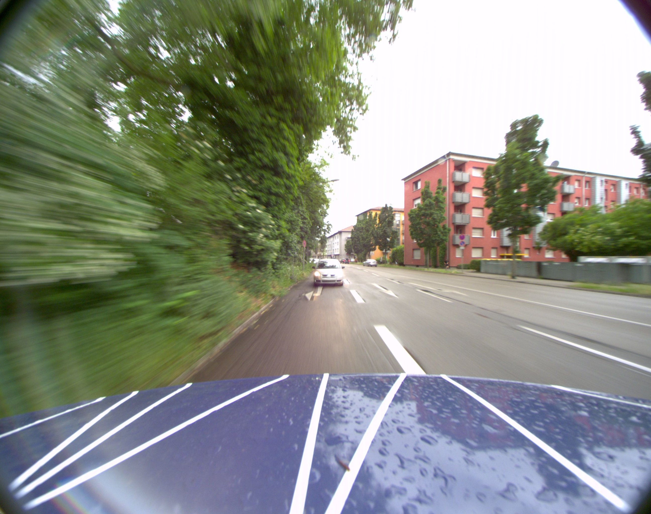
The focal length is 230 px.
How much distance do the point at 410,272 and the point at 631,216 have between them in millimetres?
18074

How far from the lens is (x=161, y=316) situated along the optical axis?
3408mm

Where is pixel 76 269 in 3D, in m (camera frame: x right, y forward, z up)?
(-2.11, 1.92, -0.08)

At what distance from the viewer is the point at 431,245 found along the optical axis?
27.5m

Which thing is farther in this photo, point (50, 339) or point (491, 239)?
point (491, 239)

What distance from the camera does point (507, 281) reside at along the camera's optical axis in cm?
1641

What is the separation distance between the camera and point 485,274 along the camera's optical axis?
71.1 feet

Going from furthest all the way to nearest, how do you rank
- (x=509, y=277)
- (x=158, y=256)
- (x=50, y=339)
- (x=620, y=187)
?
(x=620, y=187), (x=509, y=277), (x=158, y=256), (x=50, y=339)

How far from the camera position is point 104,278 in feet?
6.64

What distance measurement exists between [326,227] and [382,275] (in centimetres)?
2105

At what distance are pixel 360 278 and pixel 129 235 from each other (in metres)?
17.9

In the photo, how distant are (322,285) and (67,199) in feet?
35.7

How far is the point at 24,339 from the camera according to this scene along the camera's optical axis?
80.1 inches

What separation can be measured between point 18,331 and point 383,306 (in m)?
8.11

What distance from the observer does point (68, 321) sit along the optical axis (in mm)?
2154

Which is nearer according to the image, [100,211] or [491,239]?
[100,211]

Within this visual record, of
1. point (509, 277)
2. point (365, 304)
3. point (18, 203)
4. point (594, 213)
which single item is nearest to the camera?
point (18, 203)

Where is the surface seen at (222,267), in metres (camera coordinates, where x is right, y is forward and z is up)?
(-2.21, 4.84, -0.17)

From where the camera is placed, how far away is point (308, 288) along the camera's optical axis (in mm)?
12763

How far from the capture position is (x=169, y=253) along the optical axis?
10.6 feet

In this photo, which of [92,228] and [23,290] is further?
[92,228]

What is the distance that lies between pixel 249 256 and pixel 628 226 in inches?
1133

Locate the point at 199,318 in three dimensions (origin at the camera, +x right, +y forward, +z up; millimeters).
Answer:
(-2011, 3600, -928)
